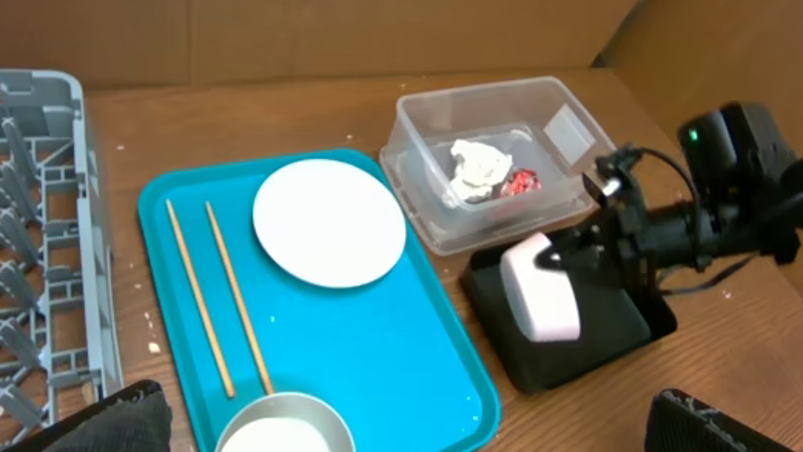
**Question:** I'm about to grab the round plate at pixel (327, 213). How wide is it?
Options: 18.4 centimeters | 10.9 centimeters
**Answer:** 18.4 centimeters

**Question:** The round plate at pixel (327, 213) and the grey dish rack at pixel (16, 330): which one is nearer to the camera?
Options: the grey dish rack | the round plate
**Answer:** the grey dish rack

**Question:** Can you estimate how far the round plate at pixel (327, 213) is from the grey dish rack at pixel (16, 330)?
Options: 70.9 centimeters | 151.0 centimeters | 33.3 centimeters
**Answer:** 33.3 centimeters

